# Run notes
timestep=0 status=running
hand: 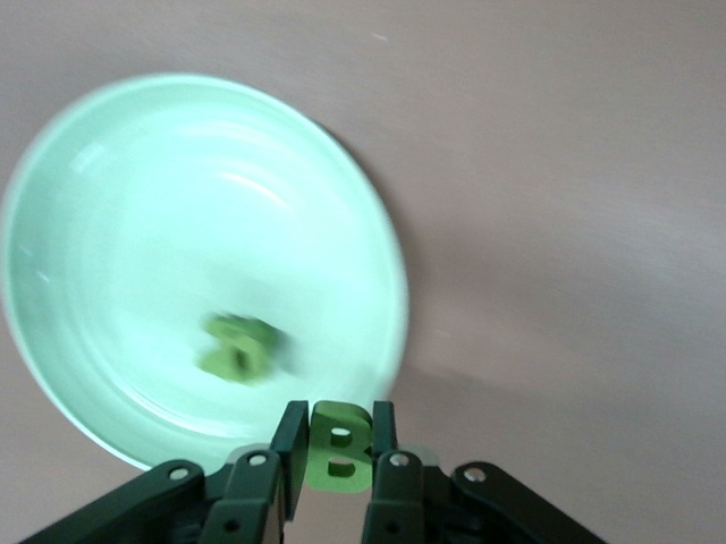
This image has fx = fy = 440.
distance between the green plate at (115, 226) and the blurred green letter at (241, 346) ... 0.094 m.
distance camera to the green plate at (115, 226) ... 0.226 m.
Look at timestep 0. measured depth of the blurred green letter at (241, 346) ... 0.210 m.
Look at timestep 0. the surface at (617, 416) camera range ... 0.220 m.
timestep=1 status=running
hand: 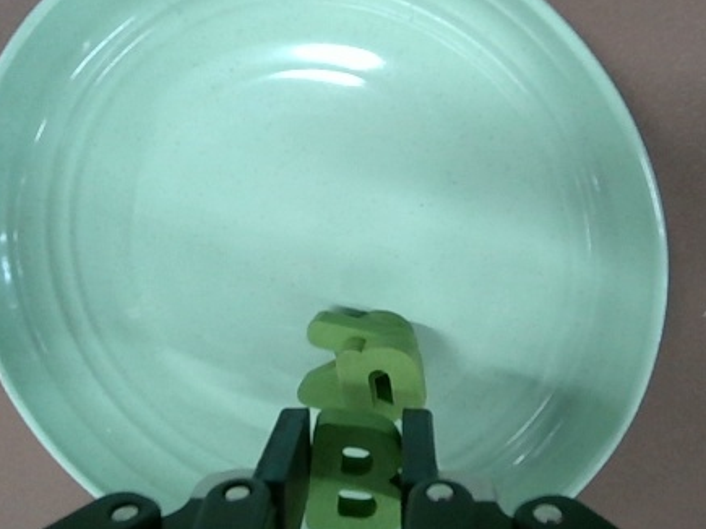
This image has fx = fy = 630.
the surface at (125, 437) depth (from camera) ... 0.220 m.
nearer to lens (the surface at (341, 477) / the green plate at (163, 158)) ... The surface at (341, 477).
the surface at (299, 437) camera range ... 0.150 m.
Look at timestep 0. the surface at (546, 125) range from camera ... 0.197 m.
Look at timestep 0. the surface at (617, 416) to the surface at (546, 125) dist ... 0.148 m.
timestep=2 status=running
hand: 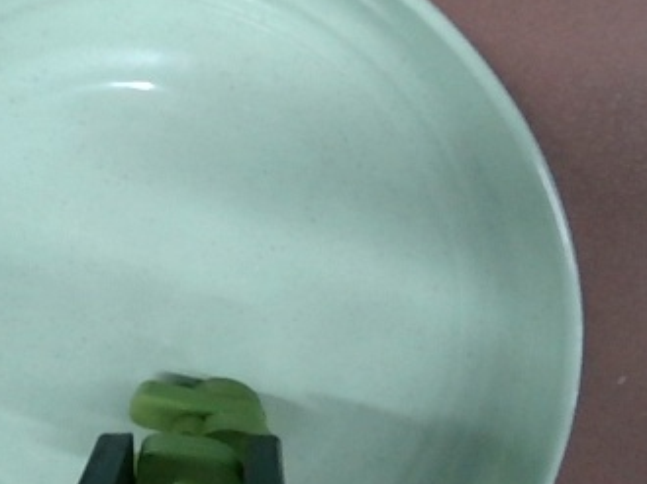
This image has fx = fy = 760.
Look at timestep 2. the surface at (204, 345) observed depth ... 0.187 m.
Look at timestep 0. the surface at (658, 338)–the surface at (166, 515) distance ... 0.218 m.
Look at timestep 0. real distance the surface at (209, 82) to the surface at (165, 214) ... 0.074 m.
